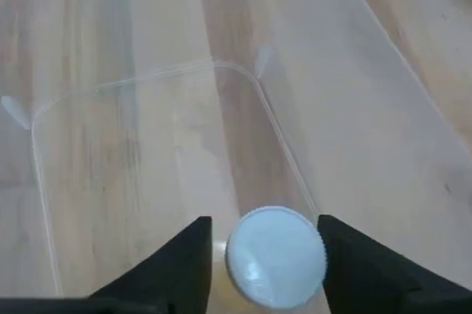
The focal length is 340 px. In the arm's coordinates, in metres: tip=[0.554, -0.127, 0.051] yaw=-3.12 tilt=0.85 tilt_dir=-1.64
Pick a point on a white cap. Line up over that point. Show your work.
White cap: at (275, 250)
Spot straight below the gripper: (234, 259)
Offset right in the image ≈ -0.002 m
Offset up in the image ≈ -0.016 m (measured parallel to the ground, though from here the point appears above the landing spot)
Image right, in the arm's axes = (cos(yaw), sin(yaw)) = (cos(-3.12), sin(-3.12)) = (-1.000, -0.022)
Image up, in the arm's axes = (-sin(yaw), cos(yaw)) = (0.022, -1.000)
Move = offset right × image right + offset up × image up = -0.002 × (-1.000, -0.022) + (-0.016) × (0.022, -1.000) = (0.002, 0.016) m
Target = tip + move = (0.554, -0.127) + (0.002, 0.016) = (0.556, -0.111) m
Distance to move = √(0.002² + 0.016²) = 0.016 m
Lined up before moving (within 0.02 m)? 0.016 < 0.02, so yes
